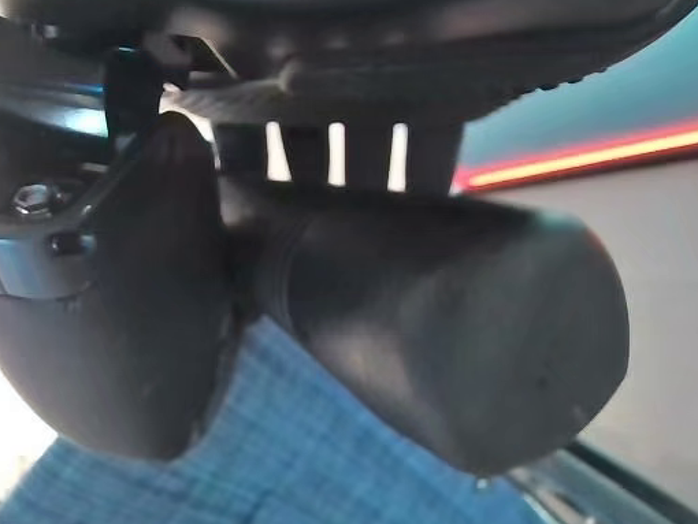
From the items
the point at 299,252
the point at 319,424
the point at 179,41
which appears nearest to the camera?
the point at 179,41

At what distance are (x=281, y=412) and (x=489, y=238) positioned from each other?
15.7 cm

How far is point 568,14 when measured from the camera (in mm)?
55

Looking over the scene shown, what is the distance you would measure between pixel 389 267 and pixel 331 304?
0.48 inches

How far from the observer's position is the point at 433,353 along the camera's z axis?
6.1 centimetres

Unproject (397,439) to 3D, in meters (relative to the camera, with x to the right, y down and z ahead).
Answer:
(0.026, 0.096, 0.228)

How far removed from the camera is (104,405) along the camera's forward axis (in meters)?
0.07

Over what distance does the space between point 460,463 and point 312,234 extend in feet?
0.15

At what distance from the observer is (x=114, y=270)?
5.8 centimetres

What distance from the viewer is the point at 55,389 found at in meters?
0.07

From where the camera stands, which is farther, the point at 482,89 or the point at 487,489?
the point at 487,489

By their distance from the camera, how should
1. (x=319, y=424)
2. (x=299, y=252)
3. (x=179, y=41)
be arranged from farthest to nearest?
(x=319, y=424)
(x=299, y=252)
(x=179, y=41)

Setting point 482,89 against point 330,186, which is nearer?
point 482,89

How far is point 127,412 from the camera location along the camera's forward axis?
73 millimetres

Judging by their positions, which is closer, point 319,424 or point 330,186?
point 330,186

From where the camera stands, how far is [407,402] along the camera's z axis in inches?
2.52

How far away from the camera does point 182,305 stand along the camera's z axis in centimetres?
7.2

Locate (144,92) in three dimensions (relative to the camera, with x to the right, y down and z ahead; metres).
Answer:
(-0.031, -0.025, 0.059)

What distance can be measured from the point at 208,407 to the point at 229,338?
0.01m

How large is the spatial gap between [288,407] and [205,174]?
5.76 inches

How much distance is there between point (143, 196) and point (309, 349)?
40 millimetres

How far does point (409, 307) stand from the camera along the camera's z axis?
0.205 feet

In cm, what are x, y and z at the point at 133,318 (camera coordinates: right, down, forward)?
(-3.5, 0.9, 6.4)
